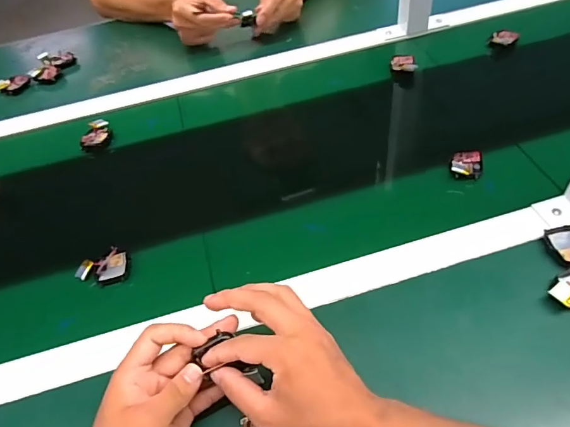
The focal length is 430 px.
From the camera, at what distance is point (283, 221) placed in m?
0.505

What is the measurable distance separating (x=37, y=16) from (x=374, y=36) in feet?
5.978

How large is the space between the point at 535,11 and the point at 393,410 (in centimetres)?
64.3

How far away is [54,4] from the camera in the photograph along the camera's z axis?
2047 millimetres

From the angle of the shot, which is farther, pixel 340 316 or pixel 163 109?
pixel 163 109

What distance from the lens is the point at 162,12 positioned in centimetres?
82.6

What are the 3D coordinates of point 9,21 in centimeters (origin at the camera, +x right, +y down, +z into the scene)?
(-117.2, -81.7, 193.0)

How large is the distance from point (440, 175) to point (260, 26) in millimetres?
420

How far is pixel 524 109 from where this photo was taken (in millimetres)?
700

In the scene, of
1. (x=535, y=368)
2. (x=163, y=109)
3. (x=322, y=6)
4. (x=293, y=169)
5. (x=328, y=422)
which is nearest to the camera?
(x=328, y=422)

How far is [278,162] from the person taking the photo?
3.822 ft

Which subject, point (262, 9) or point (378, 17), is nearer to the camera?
point (262, 9)

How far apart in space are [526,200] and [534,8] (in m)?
0.349

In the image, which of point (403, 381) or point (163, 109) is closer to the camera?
point (403, 381)

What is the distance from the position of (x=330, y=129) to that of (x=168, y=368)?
83.4 centimetres

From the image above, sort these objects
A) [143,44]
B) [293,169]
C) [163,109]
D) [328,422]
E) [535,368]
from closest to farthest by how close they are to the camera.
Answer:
[328,422]
[535,368]
[163,109]
[143,44]
[293,169]

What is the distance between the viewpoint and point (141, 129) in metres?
0.654

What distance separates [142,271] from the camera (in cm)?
48.9

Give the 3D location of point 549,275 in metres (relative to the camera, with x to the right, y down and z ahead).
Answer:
(0.258, 0.061, 0.411)

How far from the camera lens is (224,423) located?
0.358 m

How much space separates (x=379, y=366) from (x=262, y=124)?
2.792ft

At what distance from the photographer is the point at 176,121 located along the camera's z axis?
2.186ft

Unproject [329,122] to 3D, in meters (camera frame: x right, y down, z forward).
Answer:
(0.111, -0.221, 1.071)
